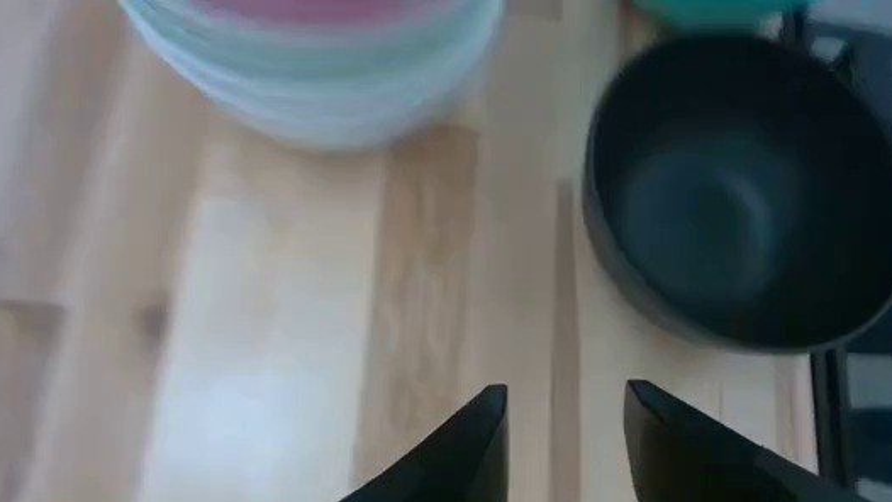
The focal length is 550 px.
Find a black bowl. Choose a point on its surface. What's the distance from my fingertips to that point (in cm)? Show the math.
Where the fingertips would meet: at (564, 406), depth ≈ 11.0 cm
Black bowl: at (752, 206), depth ≈ 29.3 cm
Forward = object depth − fingertip depth = 29.3 − 11.0 = 18.3 cm
Right of the fingertips ≈ 11.8 cm
Down from the fingertips ≈ -7.5 cm
Distance = √(forward² + right² + down²) = √(18.3² + 11.8² + (-7.5)²) = 23.0 cm
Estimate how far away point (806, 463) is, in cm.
28.1
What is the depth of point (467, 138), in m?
0.293
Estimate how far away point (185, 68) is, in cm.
20.6
